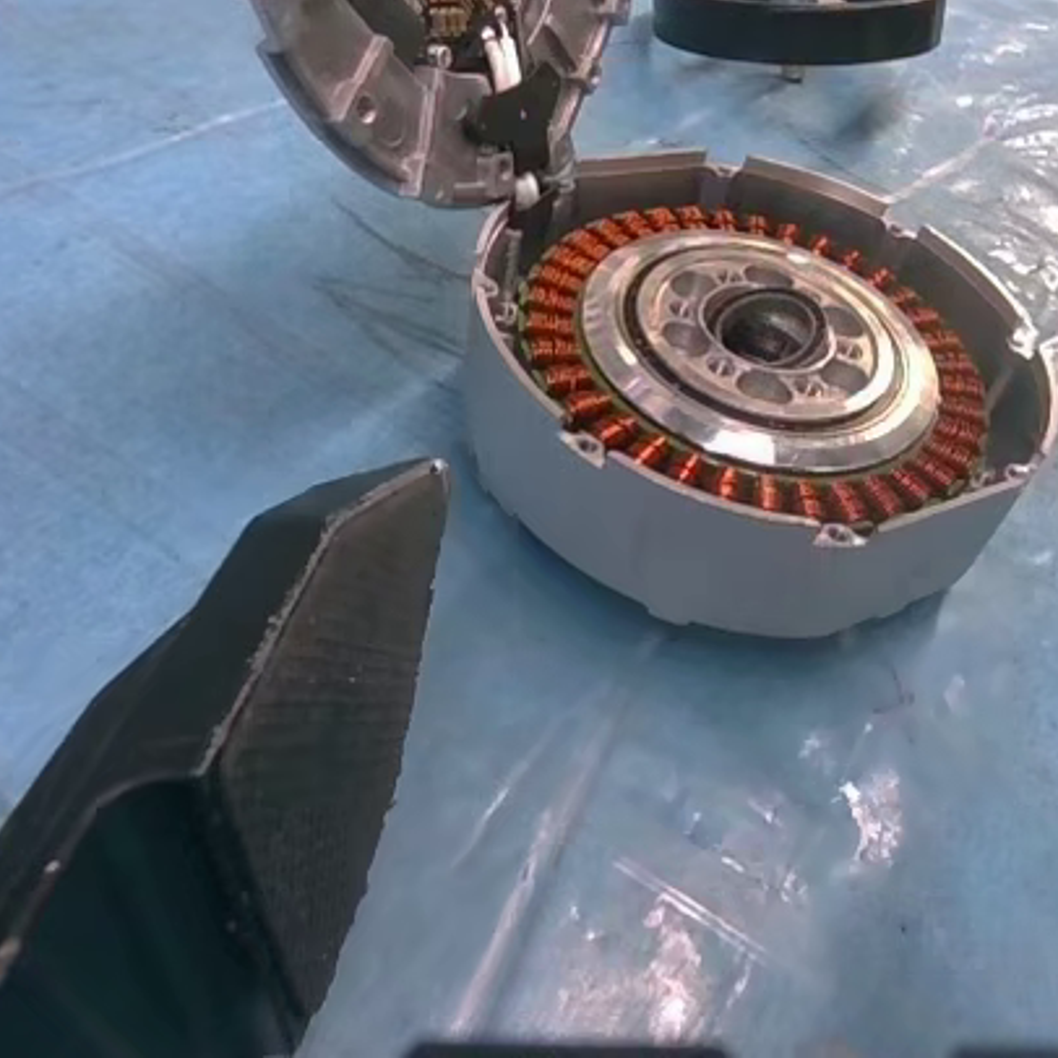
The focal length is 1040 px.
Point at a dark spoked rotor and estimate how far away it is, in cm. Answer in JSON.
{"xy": [798, 3], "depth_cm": 25.2}
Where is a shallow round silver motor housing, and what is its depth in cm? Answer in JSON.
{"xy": [736, 564], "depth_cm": 12.7}
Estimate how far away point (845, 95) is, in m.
0.30
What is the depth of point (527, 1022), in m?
0.11
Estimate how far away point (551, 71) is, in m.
0.16
